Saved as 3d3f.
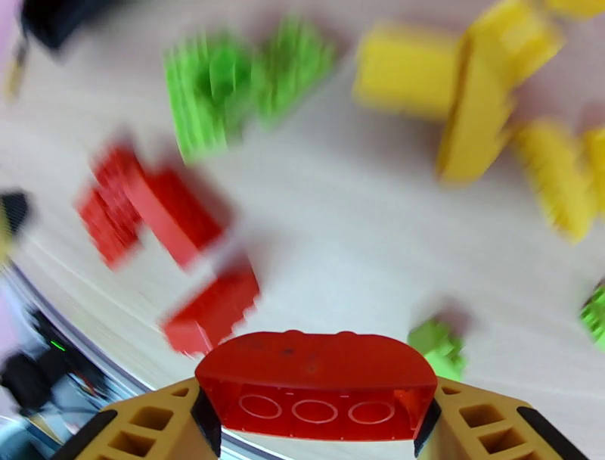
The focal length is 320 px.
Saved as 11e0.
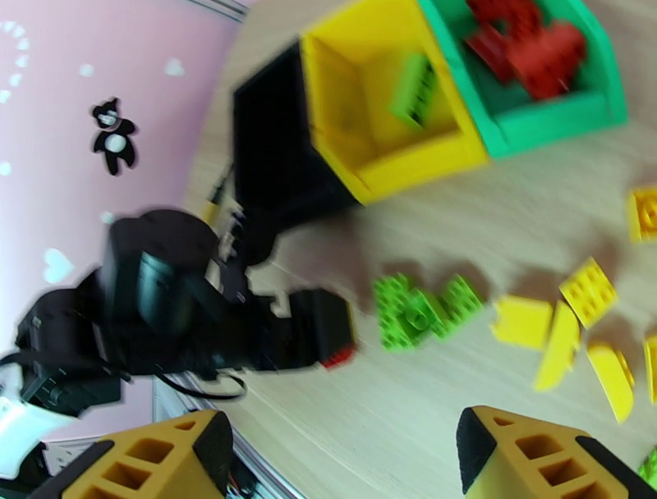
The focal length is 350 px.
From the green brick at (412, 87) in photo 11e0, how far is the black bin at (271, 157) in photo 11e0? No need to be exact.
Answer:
The black bin at (271, 157) in photo 11e0 lies at a distance from the green brick at (412, 87) in photo 11e0 of about 19 centimetres.
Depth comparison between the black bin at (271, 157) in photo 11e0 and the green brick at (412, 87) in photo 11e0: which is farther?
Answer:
For the black bin at (271, 157) in photo 11e0 versus the green brick at (412, 87) in photo 11e0, the deeper object is the black bin.
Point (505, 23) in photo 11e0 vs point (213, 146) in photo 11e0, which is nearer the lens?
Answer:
Comparing point (505, 23) in photo 11e0 and point (213, 146) in photo 11e0, the smaller distance from the camera belongs to point (505, 23) in photo 11e0.
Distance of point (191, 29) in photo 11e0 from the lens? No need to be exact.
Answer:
Point (191, 29) in photo 11e0 is at a depth of 50 centimetres.
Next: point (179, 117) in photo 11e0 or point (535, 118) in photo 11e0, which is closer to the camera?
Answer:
The nearer to the camera, of point (179, 117) in photo 11e0 and point (535, 118) in photo 11e0, is point (535, 118) in photo 11e0.
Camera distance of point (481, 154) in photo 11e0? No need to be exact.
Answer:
Looking through the camera, point (481, 154) in photo 11e0 is about 23 centimetres away.
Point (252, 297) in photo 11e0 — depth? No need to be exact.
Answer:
The camera depth at point (252, 297) in photo 11e0 is 27 centimetres.
